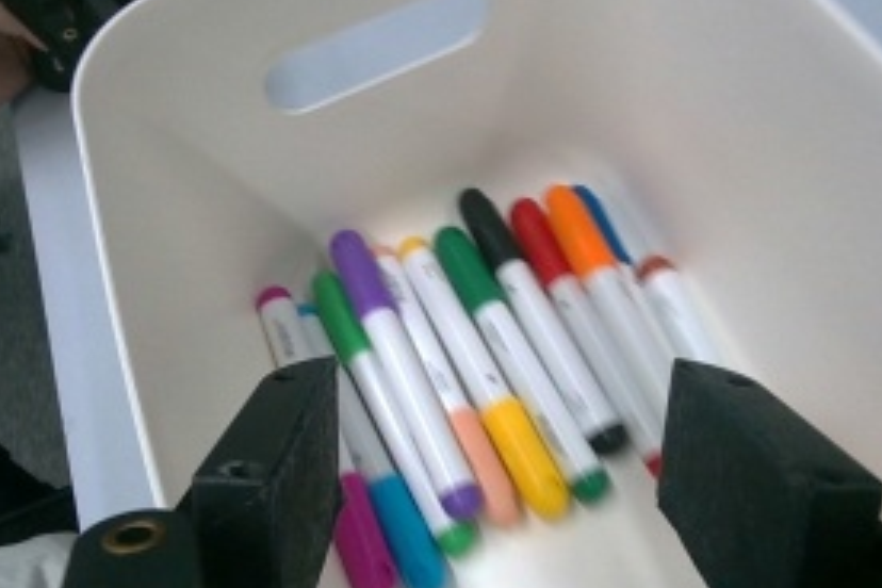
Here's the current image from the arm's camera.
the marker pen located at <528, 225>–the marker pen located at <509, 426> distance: 3.6 in
